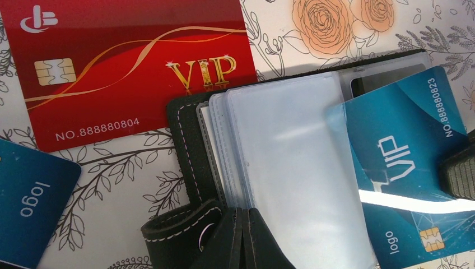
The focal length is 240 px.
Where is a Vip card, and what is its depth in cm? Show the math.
Location: (112, 56)
Edges: (19, 78), (245, 29)
Size in pixels = sqrt((245 - 19)^2 + (78 - 29)^2) = 231 px
Real size ≈ 8.5 cm
Distance from the camera = focal length * real size / size in pixels = 240 * 8.5 / 231 = 8.8 cm
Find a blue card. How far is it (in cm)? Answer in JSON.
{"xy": [38, 176], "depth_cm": 7.9}
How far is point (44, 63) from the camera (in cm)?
8.1
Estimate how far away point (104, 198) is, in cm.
8.6
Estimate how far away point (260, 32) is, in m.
0.112
